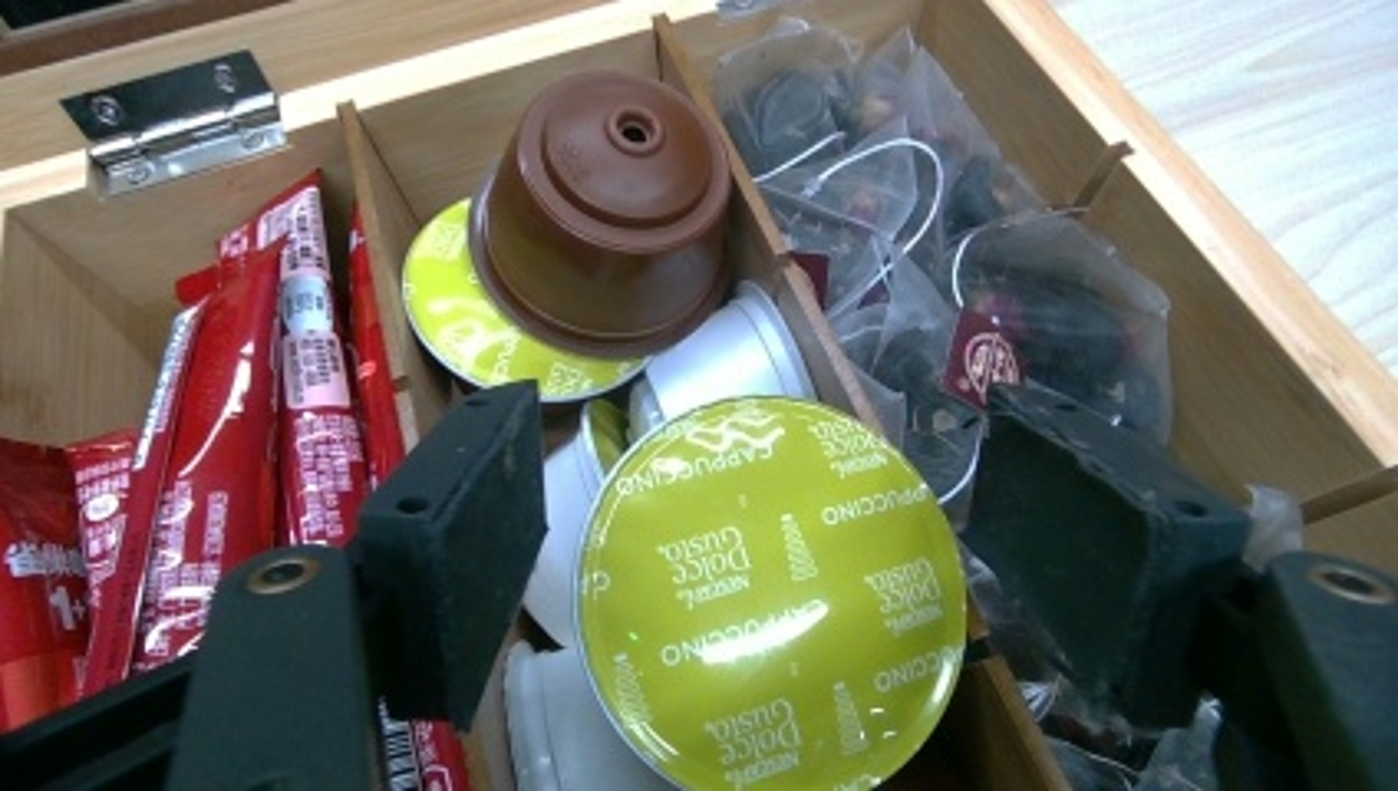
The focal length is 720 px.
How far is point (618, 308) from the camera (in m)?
0.131
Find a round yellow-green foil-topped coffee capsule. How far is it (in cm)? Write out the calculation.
Location: (773, 585)
Edge pixels: (578, 594), (964, 594)
Size in the image = 964 - 578 = 386 px
True size ≈ 5.3 cm
Depth = focal length * true size / size in the image = 720 * 5.3 / 386 = 9.9 cm
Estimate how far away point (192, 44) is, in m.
0.145
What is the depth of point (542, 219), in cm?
11.8
